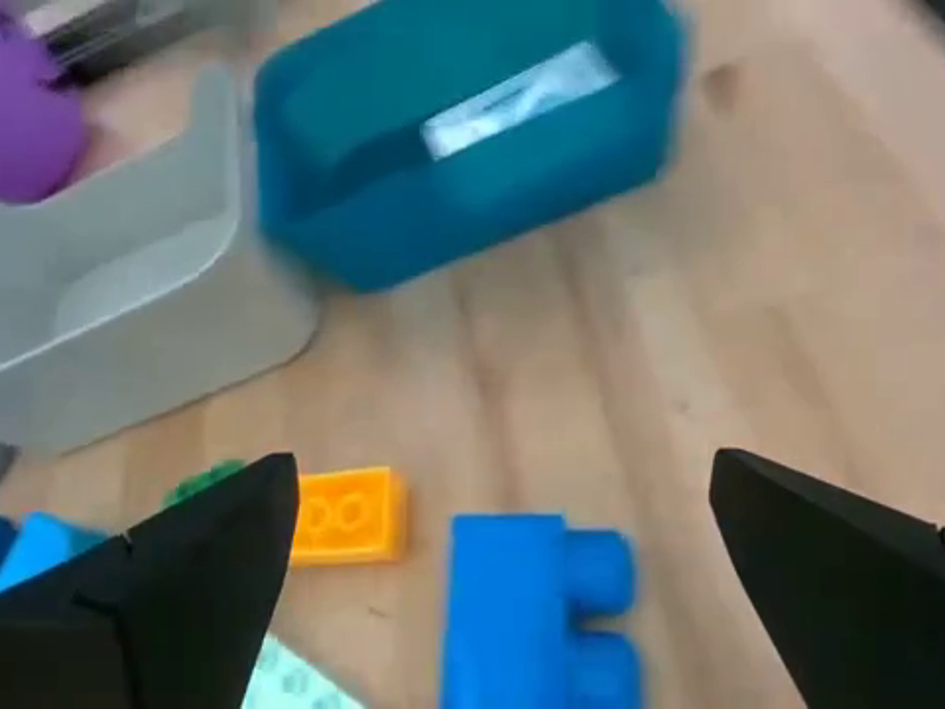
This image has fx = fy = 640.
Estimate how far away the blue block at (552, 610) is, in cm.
20.4
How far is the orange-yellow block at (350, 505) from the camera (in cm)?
24.4
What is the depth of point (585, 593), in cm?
20.4
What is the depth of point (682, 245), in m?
0.28
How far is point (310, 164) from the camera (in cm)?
36.3
